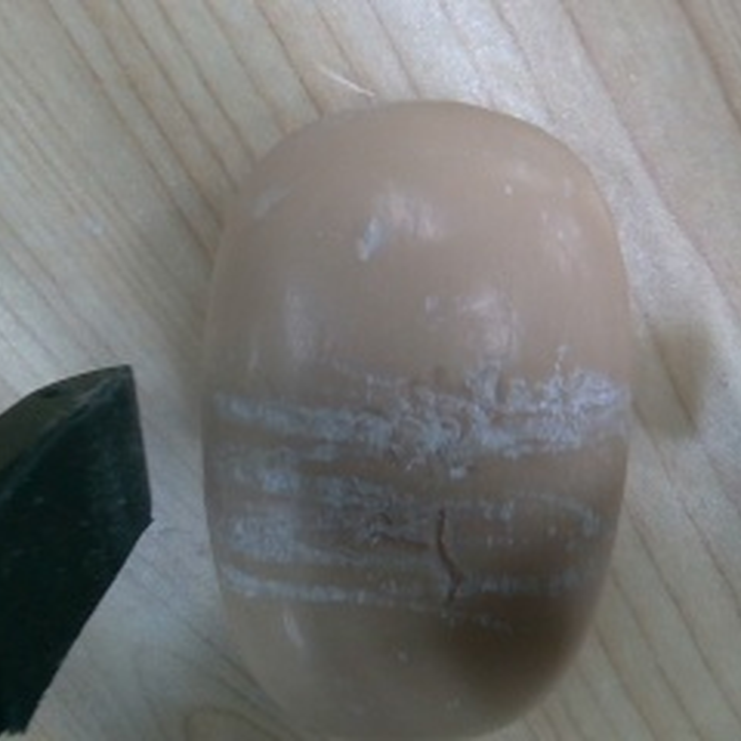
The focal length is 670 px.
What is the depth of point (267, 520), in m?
0.079
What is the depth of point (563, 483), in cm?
8.1
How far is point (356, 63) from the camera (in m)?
0.095
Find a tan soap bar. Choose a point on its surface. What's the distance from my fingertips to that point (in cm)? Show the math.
Where the fingertips would meet: at (478, 409), depth ~ 11.2 cm
Tan soap bar: at (421, 418), depth ~ 7.6 cm
Forward = object depth - fingertip depth = 7.6 - 11.2 = -3.6 cm
Right of the fingertips ~ -0.9 cm
Down from the fingertips ~ -0.1 cm
Total distance = sqrt(forward**2 + right**2 + down**2) = sqrt((-3.6)**2 + (-0.9)**2 + (-0.1)**2) = 3.7 cm
